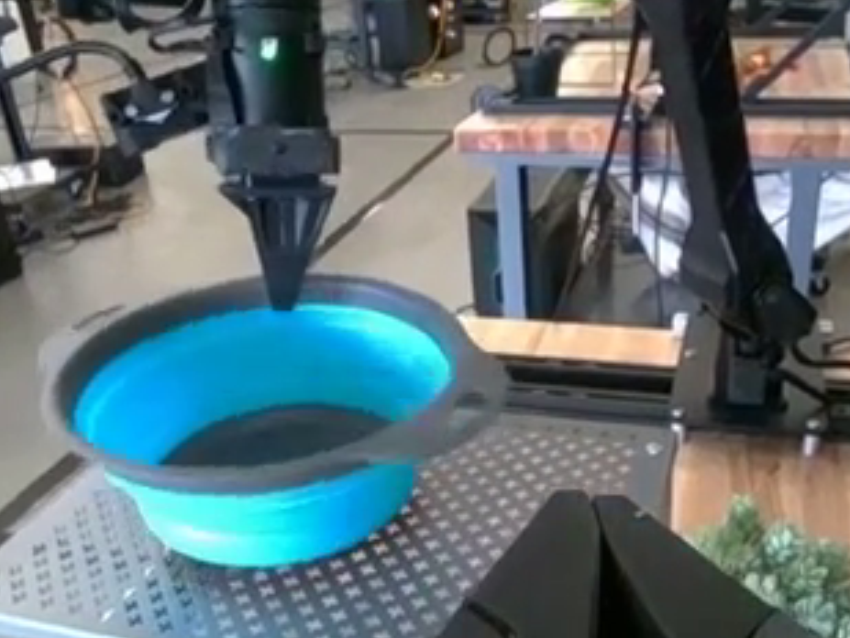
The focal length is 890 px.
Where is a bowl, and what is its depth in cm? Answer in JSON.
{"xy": [259, 416], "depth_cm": 50.4}
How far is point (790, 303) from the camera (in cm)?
68.3
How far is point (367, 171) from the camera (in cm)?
435.8
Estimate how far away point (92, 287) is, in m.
3.393
